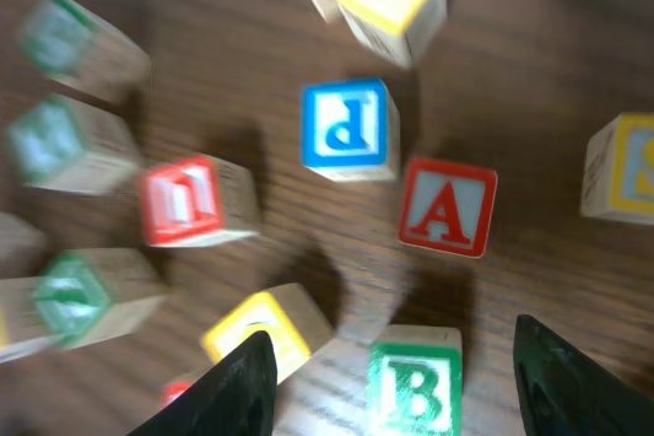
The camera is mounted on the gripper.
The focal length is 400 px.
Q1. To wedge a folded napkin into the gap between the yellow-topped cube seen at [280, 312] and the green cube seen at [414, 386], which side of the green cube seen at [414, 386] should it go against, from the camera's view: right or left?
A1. Left

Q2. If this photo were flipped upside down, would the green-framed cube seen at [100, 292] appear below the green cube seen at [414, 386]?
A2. Yes

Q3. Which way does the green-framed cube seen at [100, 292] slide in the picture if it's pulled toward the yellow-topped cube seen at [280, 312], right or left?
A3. Right

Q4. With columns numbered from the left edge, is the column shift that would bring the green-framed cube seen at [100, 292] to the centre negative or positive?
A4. Positive

